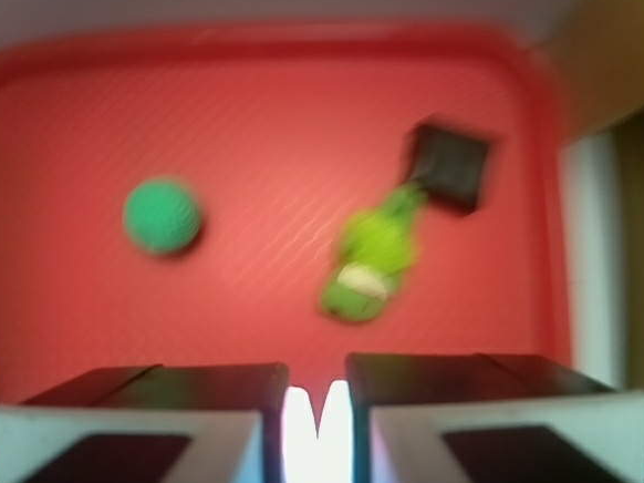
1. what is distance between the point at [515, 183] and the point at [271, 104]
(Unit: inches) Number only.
6.7
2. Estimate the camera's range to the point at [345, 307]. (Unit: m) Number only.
0.198
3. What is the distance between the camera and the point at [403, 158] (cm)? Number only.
24.2
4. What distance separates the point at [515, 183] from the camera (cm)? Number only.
24.5
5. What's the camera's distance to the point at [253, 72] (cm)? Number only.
24.5
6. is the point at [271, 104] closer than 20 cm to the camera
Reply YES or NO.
NO
